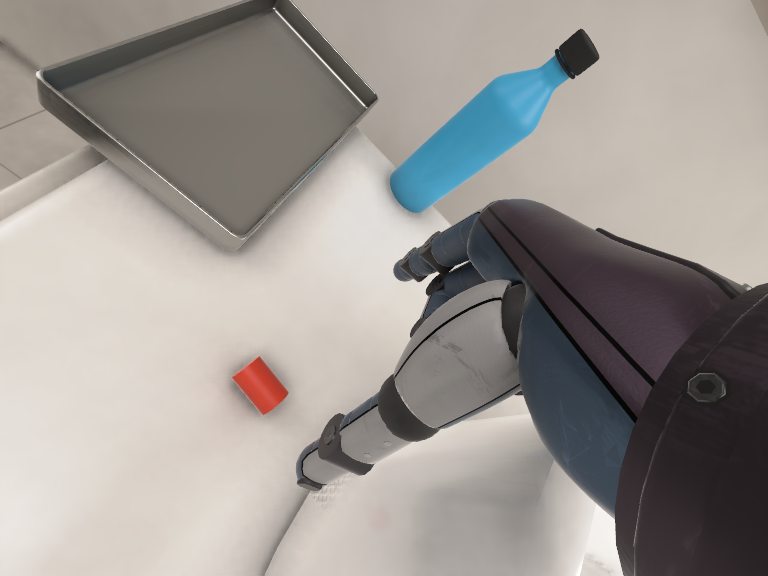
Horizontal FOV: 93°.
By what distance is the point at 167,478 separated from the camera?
207 mm

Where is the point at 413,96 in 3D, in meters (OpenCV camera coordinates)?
(0.058, -0.374, 0.714)

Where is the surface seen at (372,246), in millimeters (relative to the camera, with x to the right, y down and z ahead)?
(-12, -42, 374)

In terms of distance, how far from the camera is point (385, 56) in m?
0.68

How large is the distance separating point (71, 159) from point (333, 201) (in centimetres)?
20.1

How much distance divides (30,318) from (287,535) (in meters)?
0.19

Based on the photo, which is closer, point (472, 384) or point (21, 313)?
point (472, 384)

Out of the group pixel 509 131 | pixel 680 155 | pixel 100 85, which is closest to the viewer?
pixel 100 85

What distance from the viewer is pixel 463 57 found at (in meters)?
0.64

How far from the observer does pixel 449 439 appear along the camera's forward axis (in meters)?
0.21

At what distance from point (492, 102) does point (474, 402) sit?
0.31 metres

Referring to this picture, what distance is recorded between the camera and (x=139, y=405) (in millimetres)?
211

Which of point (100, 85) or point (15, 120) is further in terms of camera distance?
point (15, 120)

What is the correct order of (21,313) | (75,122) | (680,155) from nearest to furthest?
(21,313), (75,122), (680,155)

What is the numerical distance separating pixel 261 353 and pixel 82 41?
1119mm

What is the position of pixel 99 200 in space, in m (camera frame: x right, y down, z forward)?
(-0.183, -0.056, 0.235)

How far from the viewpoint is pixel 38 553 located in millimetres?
169

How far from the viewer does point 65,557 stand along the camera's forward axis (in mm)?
173

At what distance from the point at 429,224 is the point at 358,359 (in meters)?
0.21

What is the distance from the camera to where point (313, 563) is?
190 mm

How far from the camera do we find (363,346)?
1.061 feet

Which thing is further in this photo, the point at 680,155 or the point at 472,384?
the point at 680,155

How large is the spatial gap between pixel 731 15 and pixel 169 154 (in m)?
0.72
